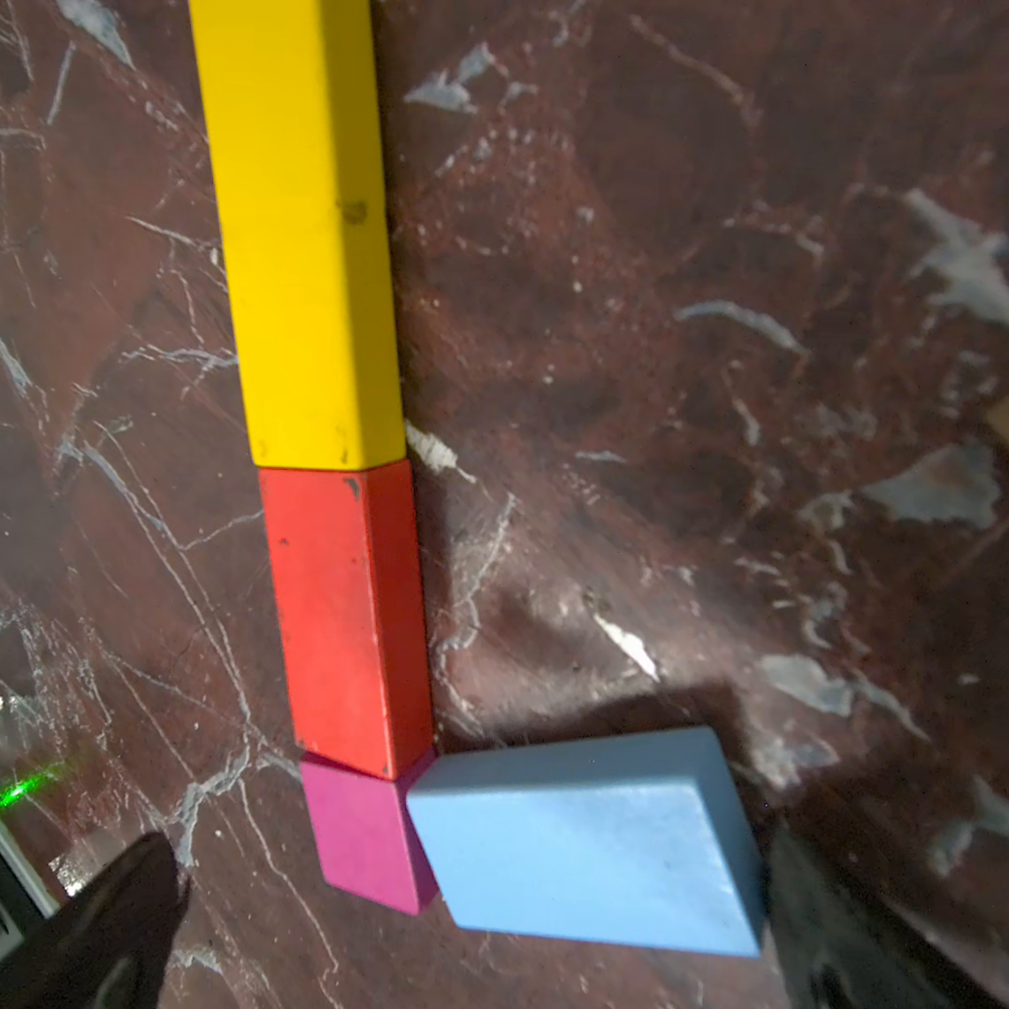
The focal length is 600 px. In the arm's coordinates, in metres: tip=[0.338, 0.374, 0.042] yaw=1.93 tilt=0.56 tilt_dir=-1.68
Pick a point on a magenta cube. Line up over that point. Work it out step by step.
Magenta cube: pixel (362, 840)
Going straight down, the gripper lands at: (511, 803)
Gap right in the image ~ -0.037 m
Gap up in the image ~ -0.024 m
Image right, in the arm's axes = (cos(yaw), sin(yaw)) = (cos(1.93), sin(1.93)) = (-0.352, 0.936)
Image up, in the arm's axes = (-sin(yaw), cos(yaw)) = (-0.936, -0.352)
Move = gap right * image right + gap up * image up = -0.037 * (-0.352, 0.936) + (-0.024) * (-0.936, -0.352) = (0.035, -0.026) m
New position = tip + move = (0.338, 0.374) + (0.035, -0.026) = (0.373, 0.348) m
Length of the move = sqrt(0.035**2 + (-0.026)**2) = 0.044 m
Lined up to begin with (within 0.02 m)? 0.044 >= 0.02, so no
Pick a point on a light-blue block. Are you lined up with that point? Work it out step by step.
Light-blue block: pixel (587, 837)
Going straight down, the gripper lands at: (511, 803)
Gap right in the image ~ 0.015 m
Gap up in the image ~ 0.000 m
Image right, in the arm's axes = (cos(yaw), sin(yaw)) = (cos(1.93), sin(1.93)) = (-0.352, 0.936)
Image up, in the arm's axes = (-sin(yaw), cos(yaw)) = (-0.936, -0.352)
Move = gap right * image right + gap up * image up = 0.015 * (-0.352, 0.936) + 0.000 * (-0.936, -0.352) = (-0.005, 0.014) m
New position = tip + move = (0.338, 0.374) + (-0.005, 0.014) = (0.333, 0.388) m
Length of the move = sqrt((-0.005)**2 + 0.014**2) = 0.015 m
Lined up (within 0.02 m)? 0.015 < 0.02, so yes
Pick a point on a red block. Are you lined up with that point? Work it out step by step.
Red block: pixel (349, 607)
Going straight down, the gripper lands at: (511, 803)
Gap right in the image ~ -0.035 m
Gap up in the image ~ 0.029 m
Image right, in the arm's axes = (cos(yaw), sin(yaw)) = (cos(1.93), sin(1.93)) = (-0.352, 0.936)
Image up, in the arm's axes = (-sin(yaw), cos(yaw)) = (-0.936, -0.352)
Move = gap right * image right + gap up * image up = -0.035 * (-0.352, 0.936) + 0.029 * (-0.936, -0.352) = (-0.015, -0.043) m
New position = tip + move = (0.338, 0.374) + (-0.015, -0.043) = (0.323, 0.331) m
Length of the move = sqrt((-0.015)**2 + (-0.043)**2) = 0.046 m
Lined up (within 0.02 m)? 0.046 >= 0.02, so no
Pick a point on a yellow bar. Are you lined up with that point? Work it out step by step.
Yellow bar: pixel (307, 239)
Going straight down, the gripper lands at: (511, 803)
Gap right in the image ~ -0.038 m
Gap up in the image ~ 0.091 m
Image right, in the arm's axes = (cos(yaw), sin(yaw)) = (cos(1.93), sin(1.93)) = (-0.352, 0.936)
Image up, in the arm's axes = (-sin(yaw), cos(yaw)) = (-0.936, -0.352)
Move = gap right * image right + gap up * image up = -0.038 * (-0.352, 0.936) + 0.091 * (-0.936, -0.352) = (-0.072, -0.068) m
New position = tip + move = (0.338, 0.374) + (-0.072, -0.068) = (0.266, 0.306) m
Length of the move = sqrt((-0.072)**2 + (-0.068)**2) = 0.099 m
Lined up (within 0.02 m)? 0.099 >= 0.02, so no
